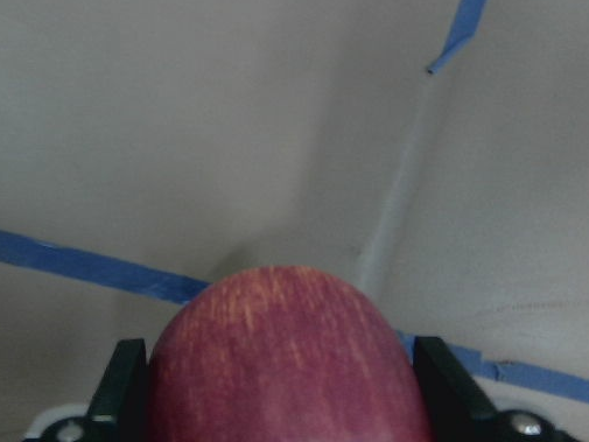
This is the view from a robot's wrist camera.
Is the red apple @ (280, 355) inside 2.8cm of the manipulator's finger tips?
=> No
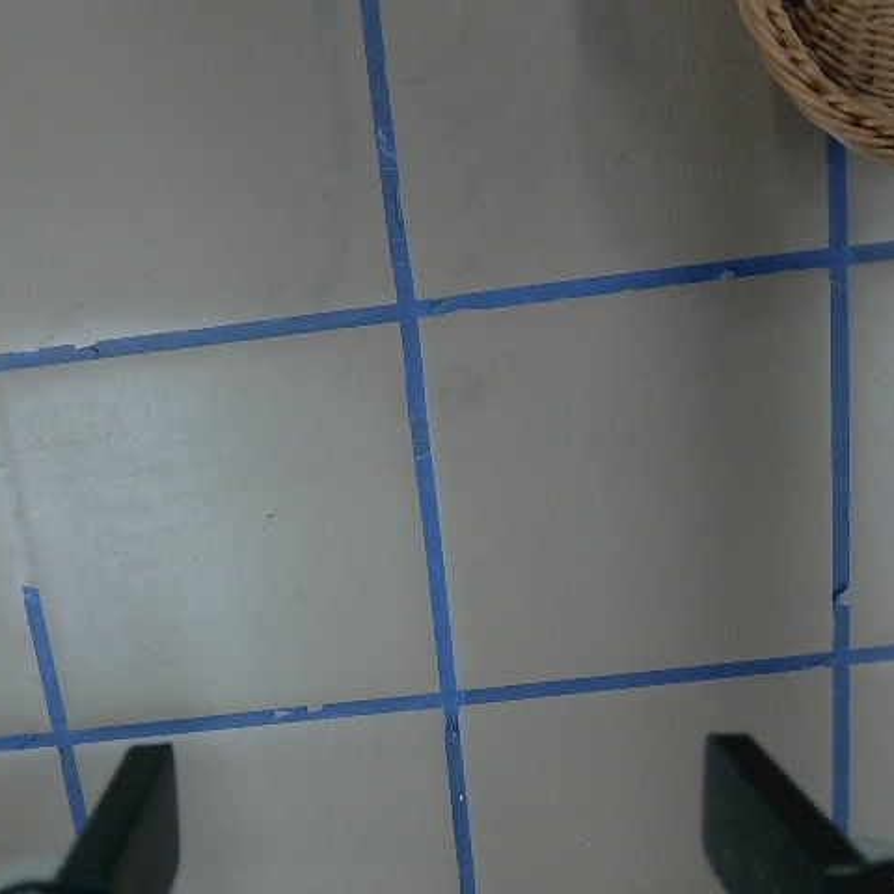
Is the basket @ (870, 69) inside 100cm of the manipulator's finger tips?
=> Yes
